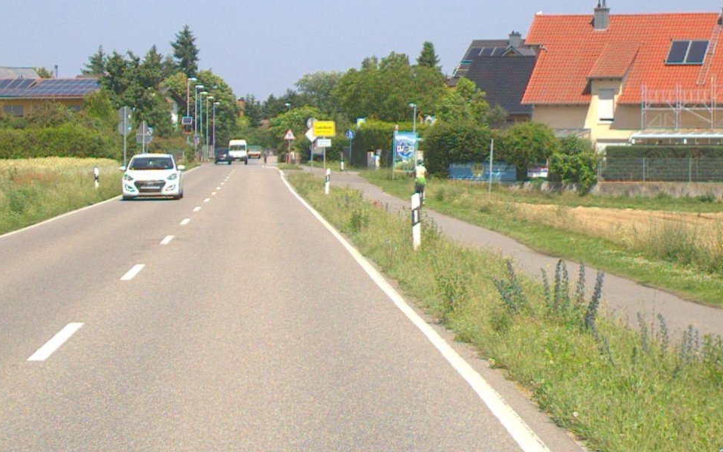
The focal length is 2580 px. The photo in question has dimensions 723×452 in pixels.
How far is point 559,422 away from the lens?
1499cm

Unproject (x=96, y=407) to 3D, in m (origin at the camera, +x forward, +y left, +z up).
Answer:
(15.16, 1.56, -1.06)

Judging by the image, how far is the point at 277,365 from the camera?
18.5 m

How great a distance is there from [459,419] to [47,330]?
732cm

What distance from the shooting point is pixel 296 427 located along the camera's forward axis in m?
14.4

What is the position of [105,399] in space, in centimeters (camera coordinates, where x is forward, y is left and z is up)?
(1570, 156, -105)

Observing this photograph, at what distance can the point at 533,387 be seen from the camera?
56.4 ft

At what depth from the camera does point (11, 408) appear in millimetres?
15064

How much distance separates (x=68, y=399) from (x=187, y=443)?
90.3 inches

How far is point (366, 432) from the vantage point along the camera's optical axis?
14203mm

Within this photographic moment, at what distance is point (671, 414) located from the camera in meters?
14.4

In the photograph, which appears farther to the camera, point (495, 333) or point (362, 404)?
point (495, 333)

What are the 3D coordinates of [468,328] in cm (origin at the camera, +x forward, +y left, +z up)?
(2297, -95, -90)

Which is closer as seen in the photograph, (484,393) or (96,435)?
(96,435)

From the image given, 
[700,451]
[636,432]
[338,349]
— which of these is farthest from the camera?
[338,349]

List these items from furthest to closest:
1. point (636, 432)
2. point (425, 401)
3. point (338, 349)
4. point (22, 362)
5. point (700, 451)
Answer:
1. point (338, 349)
2. point (22, 362)
3. point (425, 401)
4. point (636, 432)
5. point (700, 451)

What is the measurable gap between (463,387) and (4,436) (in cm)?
424

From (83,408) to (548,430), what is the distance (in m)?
2.75

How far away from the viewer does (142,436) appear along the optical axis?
13.7 metres

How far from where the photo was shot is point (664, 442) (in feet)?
42.3

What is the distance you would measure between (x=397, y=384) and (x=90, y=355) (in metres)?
2.60

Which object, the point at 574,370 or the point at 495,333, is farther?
the point at 495,333

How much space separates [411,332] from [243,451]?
9.26m
